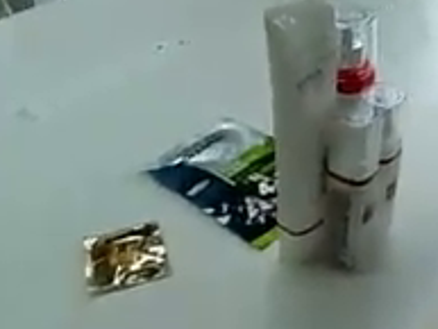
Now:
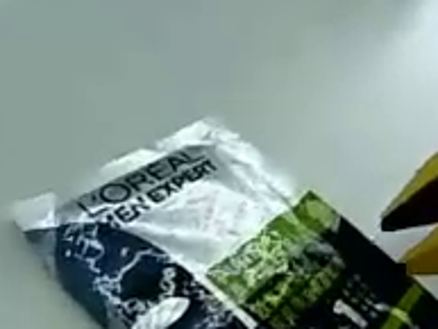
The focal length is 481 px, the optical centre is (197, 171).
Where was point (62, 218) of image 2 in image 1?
[163, 164]
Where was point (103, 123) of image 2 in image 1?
[178, 131]
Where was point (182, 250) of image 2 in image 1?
[210, 165]
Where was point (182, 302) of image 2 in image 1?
[208, 180]
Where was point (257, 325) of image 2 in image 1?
[238, 183]
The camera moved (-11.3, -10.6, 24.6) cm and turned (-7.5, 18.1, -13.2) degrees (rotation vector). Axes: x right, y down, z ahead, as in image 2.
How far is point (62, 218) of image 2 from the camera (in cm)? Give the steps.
In image 1: (163, 164)
Lens distortion: too large to triangulate
Depth ≈ 17.6 cm
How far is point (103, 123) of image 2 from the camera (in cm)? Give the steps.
In image 1: (178, 131)
Lens distortion: small
With the camera's turn undone = (178, 131) rotated by (7.5, -18.1, 13.2) degrees = (36, 40)
Parallax in y = 40 - 123 = -83 px
Pixels from centre = 40 - 171 = -131 px
Depth = (focal length · move down - pixels from centre · move ahead) / parallax = (481 · (-10.6) - (-131) · 24.6) / (-83) = (-5098.6 - (-3222.6)) / (-83) = -1876 / (-83) = 22.6 cm
